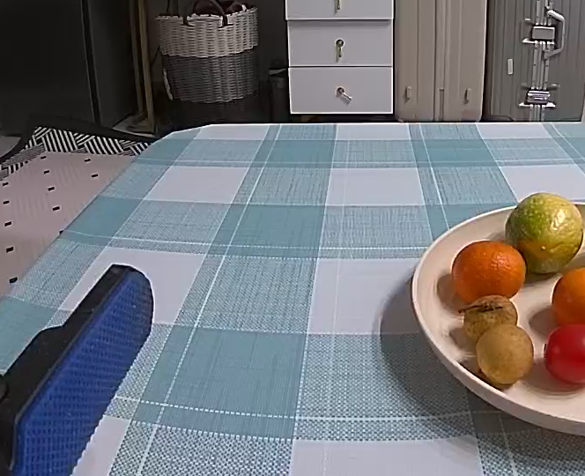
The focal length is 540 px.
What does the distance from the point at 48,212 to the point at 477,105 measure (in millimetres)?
1472

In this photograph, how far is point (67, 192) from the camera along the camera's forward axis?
1.717m

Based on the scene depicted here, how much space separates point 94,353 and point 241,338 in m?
0.235

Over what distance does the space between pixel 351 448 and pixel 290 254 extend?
18.6cm

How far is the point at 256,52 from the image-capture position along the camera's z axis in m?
2.007

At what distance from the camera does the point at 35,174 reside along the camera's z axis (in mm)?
1853

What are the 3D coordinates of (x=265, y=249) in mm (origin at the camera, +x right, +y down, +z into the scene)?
(-21, 9, 417)

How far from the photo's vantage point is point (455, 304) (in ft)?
1.067

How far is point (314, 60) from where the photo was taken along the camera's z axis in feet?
6.156

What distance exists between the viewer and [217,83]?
77.67 inches

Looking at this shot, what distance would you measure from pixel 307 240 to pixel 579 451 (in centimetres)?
25.8

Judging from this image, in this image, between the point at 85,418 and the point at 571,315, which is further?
the point at 571,315

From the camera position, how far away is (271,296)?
1.189ft

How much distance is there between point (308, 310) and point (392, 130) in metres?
0.347

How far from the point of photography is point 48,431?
7.9 centimetres

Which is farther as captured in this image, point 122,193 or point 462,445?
point 122,193

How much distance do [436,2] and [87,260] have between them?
1547mm

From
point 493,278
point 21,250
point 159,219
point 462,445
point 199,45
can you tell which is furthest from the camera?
point 199,45

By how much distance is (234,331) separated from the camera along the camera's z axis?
0.332 metres

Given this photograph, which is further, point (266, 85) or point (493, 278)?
point (266, 85)

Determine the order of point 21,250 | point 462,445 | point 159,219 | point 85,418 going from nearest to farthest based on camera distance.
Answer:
point 85,418 < point 462,445 < point 159,219 < point 21,250

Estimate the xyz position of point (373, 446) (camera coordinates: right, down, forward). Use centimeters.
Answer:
(3.5, 10.2, 24.8)

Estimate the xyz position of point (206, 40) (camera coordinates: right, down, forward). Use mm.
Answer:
(-331, -708, 1890)
